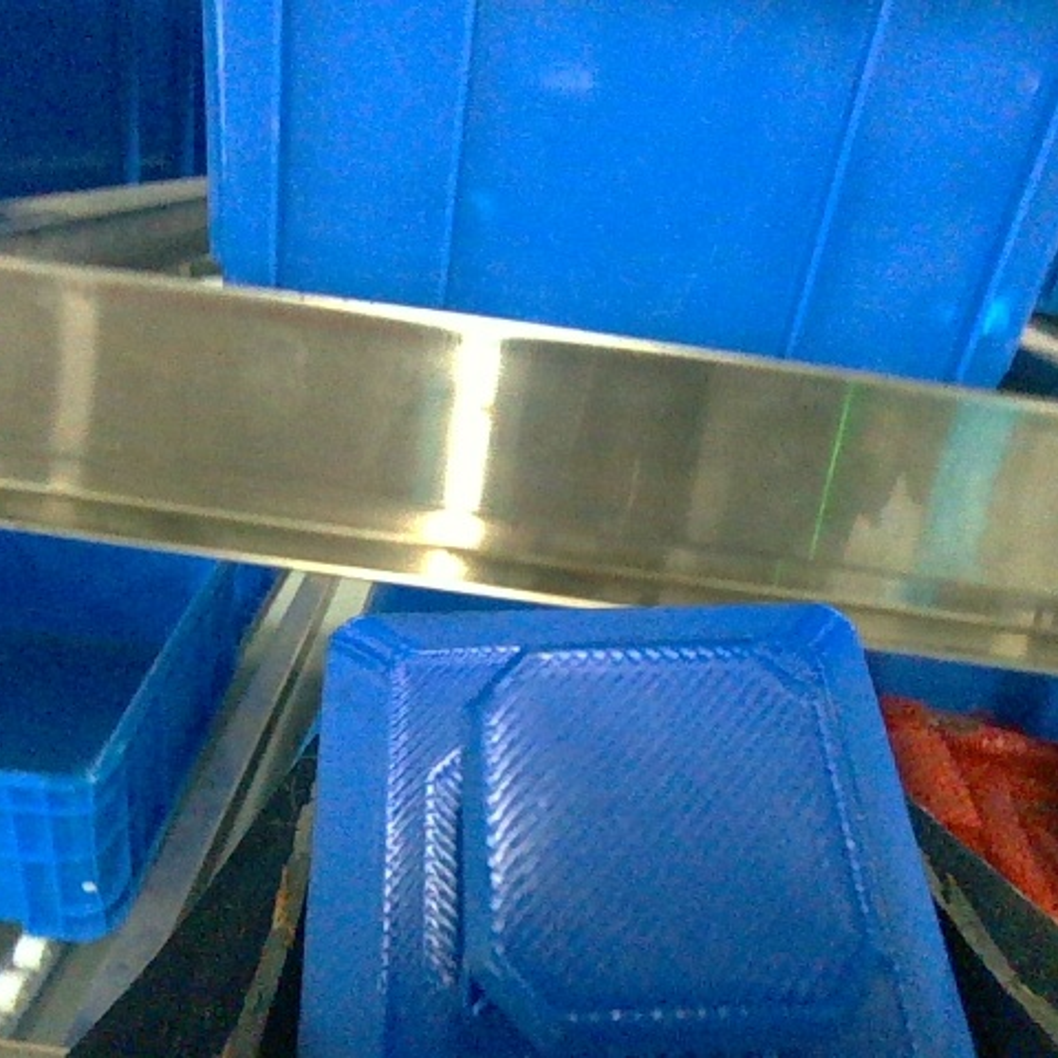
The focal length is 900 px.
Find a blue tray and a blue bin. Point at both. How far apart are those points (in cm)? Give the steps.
Blue tray: at (611, 832), depth ≈ 6.5 cm
Blue bin: at (827, 181), depth ≈ 30.9 cm
Difference across the image ≈ 18.6 cm
Depth difference = 30.9 - 6.5 = 24.4 cm
Straight-line distance = sqrt(difference across the image^2 + depth difference^2) = sqrt(18.6^2 + 24.4^2) = 30.7 cm
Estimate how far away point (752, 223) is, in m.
0.317
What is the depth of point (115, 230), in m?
0.411
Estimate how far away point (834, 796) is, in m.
0.066
